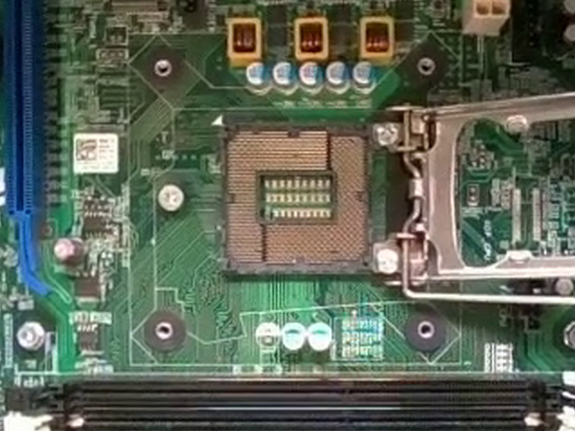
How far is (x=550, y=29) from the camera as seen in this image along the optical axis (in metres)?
0.207

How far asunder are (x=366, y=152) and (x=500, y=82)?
43mm

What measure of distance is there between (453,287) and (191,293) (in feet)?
0.244

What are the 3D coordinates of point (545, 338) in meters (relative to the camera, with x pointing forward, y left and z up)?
(0.200, -0.073, -0.035)

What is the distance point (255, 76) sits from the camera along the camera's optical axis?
0.201m

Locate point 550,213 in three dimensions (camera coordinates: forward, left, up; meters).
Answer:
(0.203, -0.075, 0.000)

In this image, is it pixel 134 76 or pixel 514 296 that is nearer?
pixel 514 296

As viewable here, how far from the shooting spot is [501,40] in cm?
20.8

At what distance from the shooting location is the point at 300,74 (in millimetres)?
207

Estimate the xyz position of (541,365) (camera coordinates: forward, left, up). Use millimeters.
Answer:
(199, -73, -43)

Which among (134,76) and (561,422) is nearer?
(561,422)

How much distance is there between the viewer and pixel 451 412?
7.68 inches

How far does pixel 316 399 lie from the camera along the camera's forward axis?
19.6 cm

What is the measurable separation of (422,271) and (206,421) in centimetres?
7.4

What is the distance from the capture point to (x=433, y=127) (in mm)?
201

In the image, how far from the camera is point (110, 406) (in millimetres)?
196

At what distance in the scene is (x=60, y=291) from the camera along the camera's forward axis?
20.4 cm

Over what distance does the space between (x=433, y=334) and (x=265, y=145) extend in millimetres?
72

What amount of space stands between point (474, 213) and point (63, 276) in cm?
11.9
